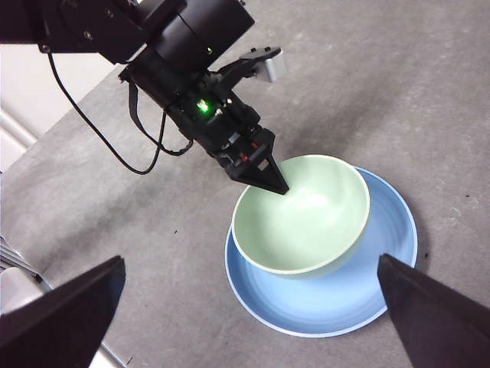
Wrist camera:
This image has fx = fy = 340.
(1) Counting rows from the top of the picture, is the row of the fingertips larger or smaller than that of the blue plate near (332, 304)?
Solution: smaller
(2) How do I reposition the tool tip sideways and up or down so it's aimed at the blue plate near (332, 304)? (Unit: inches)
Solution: right 3.1; down 6.3
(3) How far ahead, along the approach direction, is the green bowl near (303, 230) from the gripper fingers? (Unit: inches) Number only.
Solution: 8.6
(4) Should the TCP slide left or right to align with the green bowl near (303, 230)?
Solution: right
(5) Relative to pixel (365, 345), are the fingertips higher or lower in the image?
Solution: higher
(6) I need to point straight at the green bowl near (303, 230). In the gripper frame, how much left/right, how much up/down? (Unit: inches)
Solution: right 2.2; down 4.2
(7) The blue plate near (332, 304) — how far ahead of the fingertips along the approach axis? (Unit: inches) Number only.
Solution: 6.5
